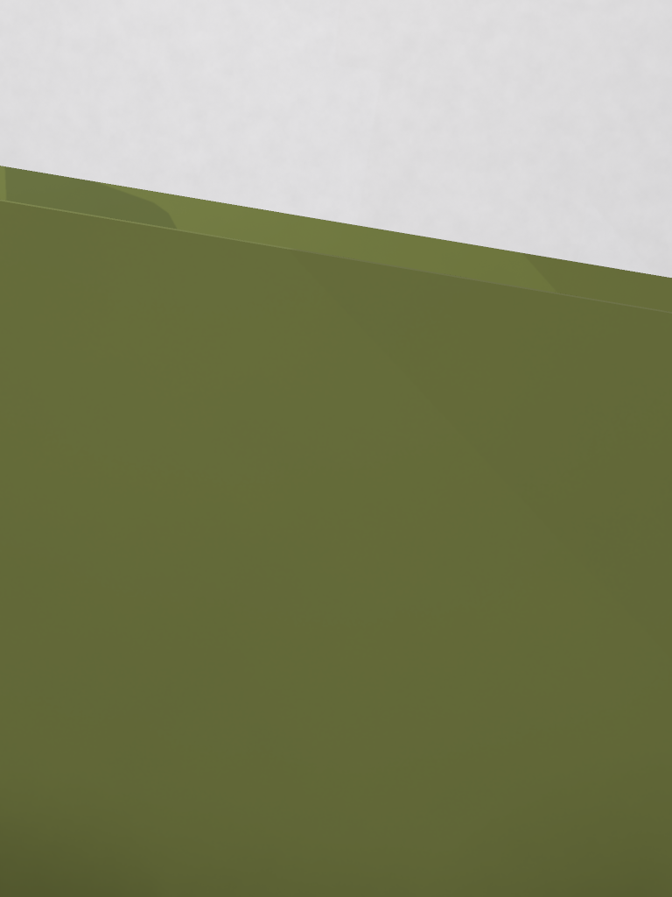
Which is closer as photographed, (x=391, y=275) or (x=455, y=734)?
(x=391, y=275)

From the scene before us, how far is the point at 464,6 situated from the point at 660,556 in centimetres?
315.3

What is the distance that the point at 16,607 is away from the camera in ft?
0.83

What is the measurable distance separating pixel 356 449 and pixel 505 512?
0.04m

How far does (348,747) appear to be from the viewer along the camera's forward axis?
25.5 cm

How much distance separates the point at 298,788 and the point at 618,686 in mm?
77

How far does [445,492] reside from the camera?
241 millimetres

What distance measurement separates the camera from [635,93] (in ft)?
10.23

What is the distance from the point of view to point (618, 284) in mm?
615

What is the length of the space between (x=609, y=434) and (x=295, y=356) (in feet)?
0.23

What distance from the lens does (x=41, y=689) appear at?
0.840 ft

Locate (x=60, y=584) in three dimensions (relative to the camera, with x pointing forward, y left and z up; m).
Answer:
(0.250, 0.062, -0.031)

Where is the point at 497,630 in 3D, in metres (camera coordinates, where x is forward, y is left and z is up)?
(0.247, -0.036, -0.041)

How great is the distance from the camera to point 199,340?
0.24 meters

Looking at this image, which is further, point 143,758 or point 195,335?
point 143,758

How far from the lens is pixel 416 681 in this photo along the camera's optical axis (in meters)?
0.25

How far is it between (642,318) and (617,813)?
0.11 meters

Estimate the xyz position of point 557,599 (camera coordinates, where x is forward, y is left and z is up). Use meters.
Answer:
(0.245, -0.049, -0.034)

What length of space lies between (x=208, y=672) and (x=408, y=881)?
0.07 meters

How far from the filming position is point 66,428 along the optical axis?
0.24 metres
